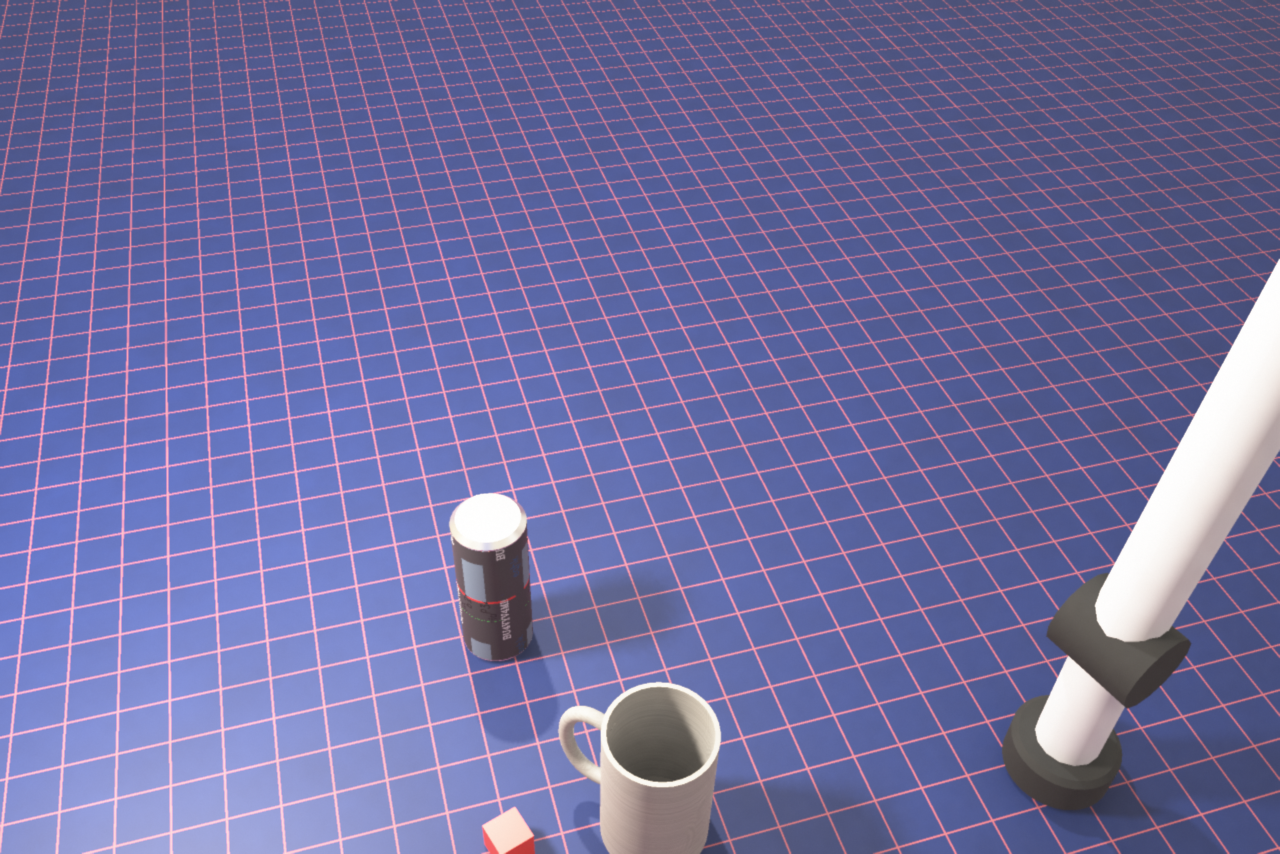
How far is the can located at (492, 575) from where the picture was taken?
Answer:
~0.811 m
Which sits further from the lens, the point at (701, 281) or the point at (1090, 672)?
Answer:
the point at (701, 281)
Which is nearer to us in this shot, the point at (743, 160) or the mug located at (652, 751)?
Answer:
the mug located at (652, 751)
Tell me: the point at (923, 804) or the point at (1007, 493), which is nearer the camera?
Answer:
the point at (923, 804)
In the actual world, the point at (701, 281) is how far from the mug located at (652, 751)?
Answer:
~0.591 m
From this vantage point, how far off is the point at (662, 694)?
Answer:
~0.744 m
Now find how far the can located at (492, 575) is from the point at (402, 737).
Answer:
~0.137 m
